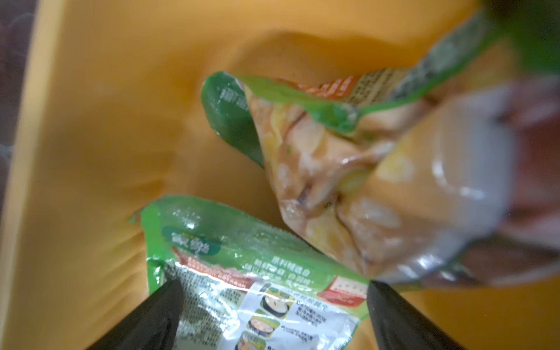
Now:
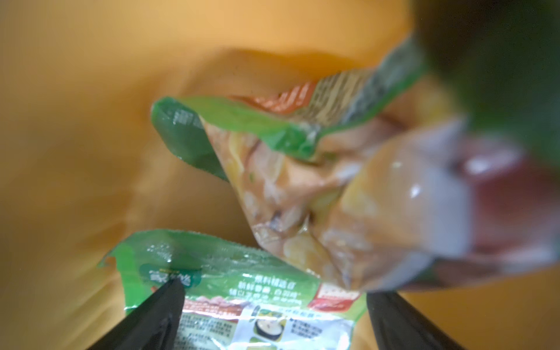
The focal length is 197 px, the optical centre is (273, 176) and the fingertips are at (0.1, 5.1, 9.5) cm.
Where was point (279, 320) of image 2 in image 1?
[286, 301]
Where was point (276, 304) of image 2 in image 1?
[286, 286]
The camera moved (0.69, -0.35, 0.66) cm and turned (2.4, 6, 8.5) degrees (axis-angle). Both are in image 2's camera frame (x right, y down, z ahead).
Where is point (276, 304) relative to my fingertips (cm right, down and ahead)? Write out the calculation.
In image 1: (286, 286)
Lens distortion: small
With the camera's turn undone = (286, 286) rotated by (-2.4, -6, -8.5) degrees = (283, 295)
Parallax in y = 295 - 304 = -9 px, too small to triangulate
Estimated depth ≈ 10.3 cm
Right of the camera ≈ 0.1 cm
Down from the camera ≈ 6.3 cm
Offset = (right, down, depth) - fingertips = (0.1, 6.3, 10.3) - (0.1, 5.1, 9.5) = (0.0, 1.2, 0.8) cm
Is that point where the fingertips would close? maybe
